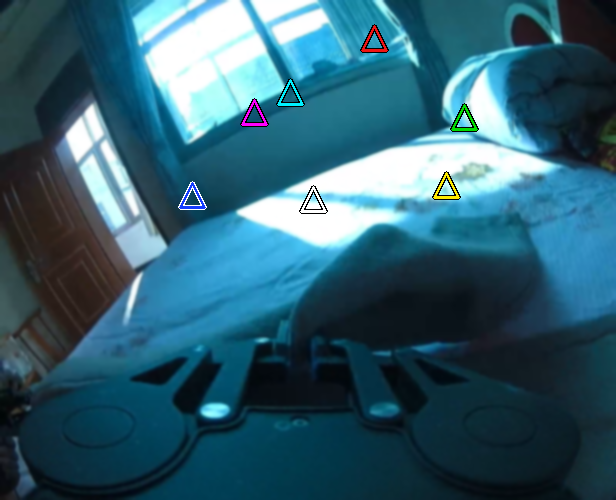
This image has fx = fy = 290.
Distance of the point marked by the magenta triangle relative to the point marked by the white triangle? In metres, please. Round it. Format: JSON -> {"estimate_m": 1.0}
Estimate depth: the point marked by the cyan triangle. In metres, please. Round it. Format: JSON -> {"estimate_m": 1.5}
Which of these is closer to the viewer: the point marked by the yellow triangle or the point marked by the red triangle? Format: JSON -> {"estimate": "point marked by the yellow triangle"}
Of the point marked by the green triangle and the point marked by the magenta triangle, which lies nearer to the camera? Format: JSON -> {"estimate": "point marked by the green triangle"}
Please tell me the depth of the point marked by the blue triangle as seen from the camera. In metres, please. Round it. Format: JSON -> {"estimate_m": 1.7}
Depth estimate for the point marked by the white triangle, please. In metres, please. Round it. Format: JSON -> {"estimate_m": 0.8}
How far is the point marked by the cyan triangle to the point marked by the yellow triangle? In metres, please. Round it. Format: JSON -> {"estimate_m": 1.3}
